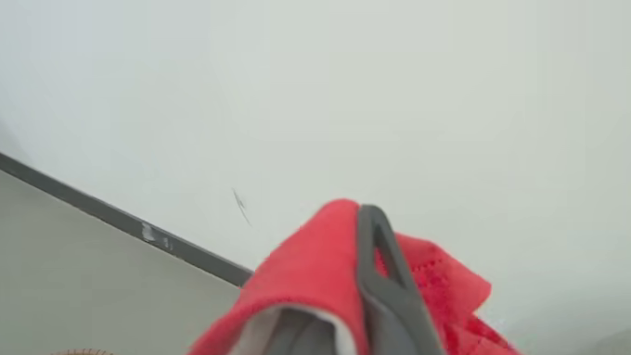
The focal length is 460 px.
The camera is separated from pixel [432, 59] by 18.7in.
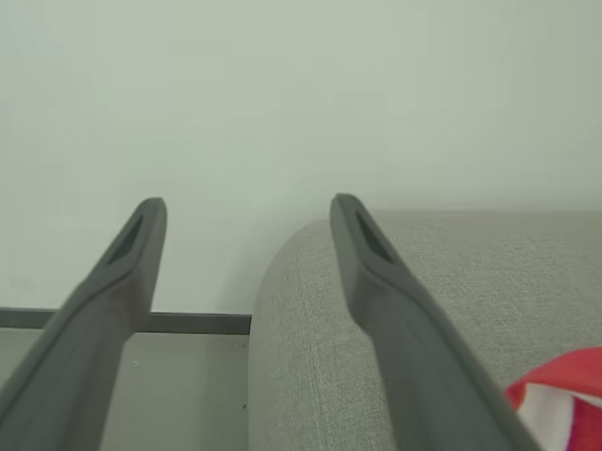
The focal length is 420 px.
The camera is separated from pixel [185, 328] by 26.7in.
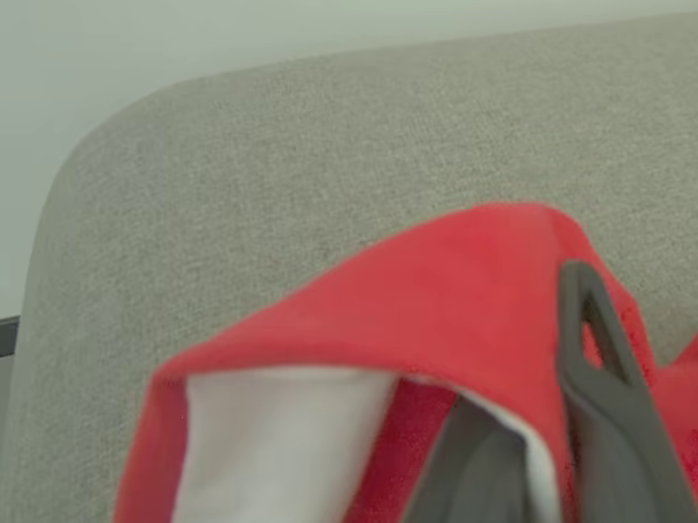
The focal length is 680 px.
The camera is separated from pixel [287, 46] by 19.3in.
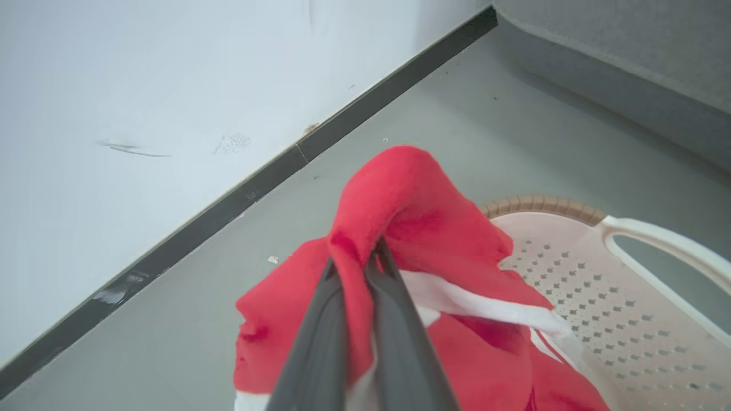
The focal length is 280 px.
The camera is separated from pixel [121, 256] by 14.3in.
